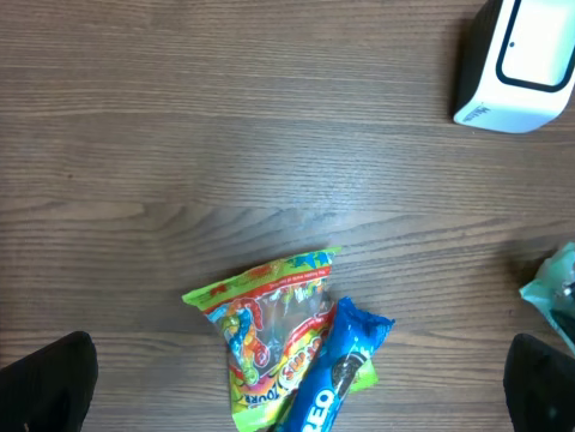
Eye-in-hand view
| depth of the point at [5, 340] (centimetres) | 36.4 |
| the point at [61, 35] camera depth (centimetres) | 37.7 |
| point-to-point distance the point at [569, 309]–the point at [283, 367] (centimetres) | 25.3 |
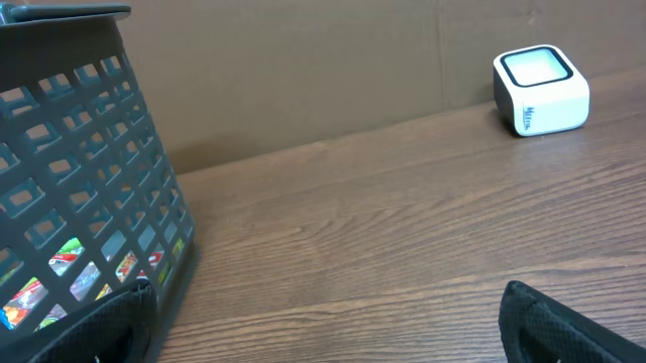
| depth of the point at [11, 132] (centimetres) | 18.4 |
| the point at [306, 41] camera depth (centimetres) | 55.8 |
| point-to-point distance the point at [382, 244]–the point at [247, 139] (centimetres) | 40.0 |
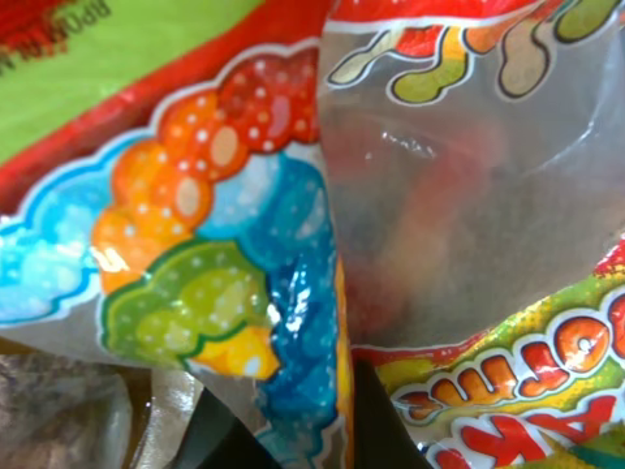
| depth of the point at [418, 386] (centimetres) | 10.6 |
| the point at [277, 438] camera depth (centimetres) | 6.2 |
| point-to-point distance the point at [577, 409]–the point at [445, 391] (centimetres) | 3.4 |
